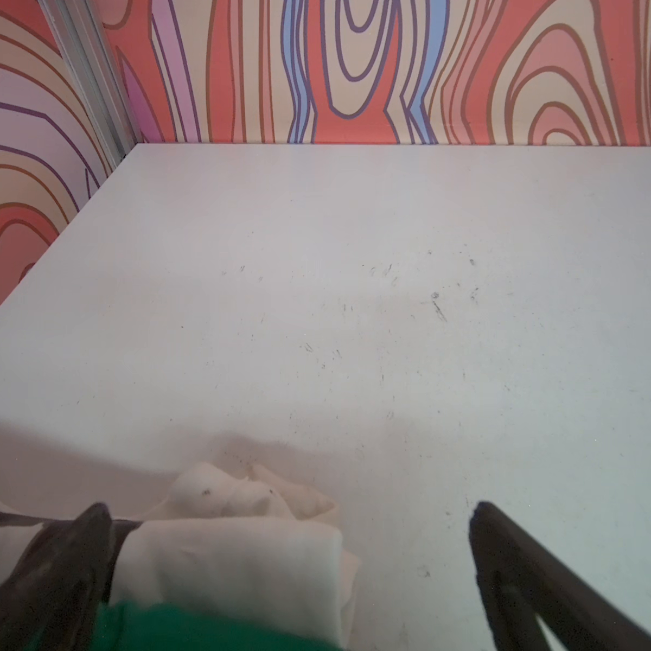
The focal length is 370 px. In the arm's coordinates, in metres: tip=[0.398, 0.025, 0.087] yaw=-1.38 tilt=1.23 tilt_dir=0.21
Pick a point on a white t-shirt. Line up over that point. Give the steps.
White t-shirt: at (229, 557)
Going straight down, the gripper lands at: (291, 546)
Gap right in the image: about -0.018 m
Gap up in the image: about -0.002 m
Image right, in the arm's axes = (cos(yaw), sin(yaw)) = (cos(-1.38), sin(-1.38)) = (0.190, -0.982)
Image up, in the arm's axes = (-sin(yaw), cos(yaw)) = (0.982, 0.190)
Move = gap right * image right + gap up * image up = -0.018 * (0.190, -0.982) + (-0.002) * (0.982, 0.190) = (-0.005, 0.017) m
Goal = tip + move = (0.398, 0.025) + (-0.005, 0.017) = (0.393, 0.042) m
Distance to move = sqrt((-0.005)^2 + 0.017^2) = 0.018 m
Lined up before moving (within 0.02 m)? 0.018 < 0.02, so yes
